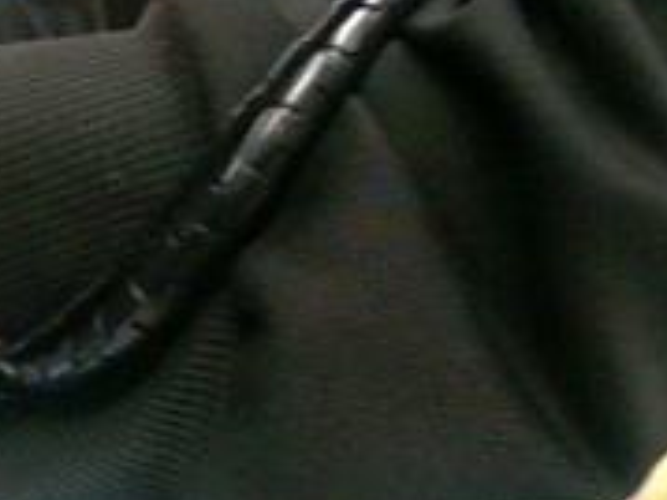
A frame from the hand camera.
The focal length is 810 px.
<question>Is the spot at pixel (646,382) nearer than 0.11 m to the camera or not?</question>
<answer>No</answer>
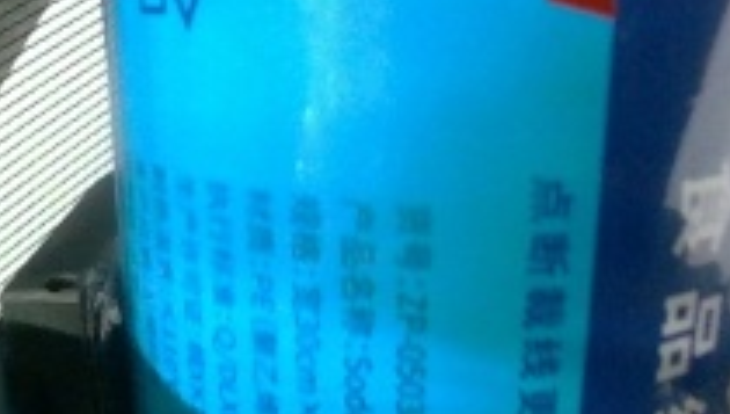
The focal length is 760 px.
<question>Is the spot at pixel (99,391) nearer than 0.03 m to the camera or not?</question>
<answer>No</answer>
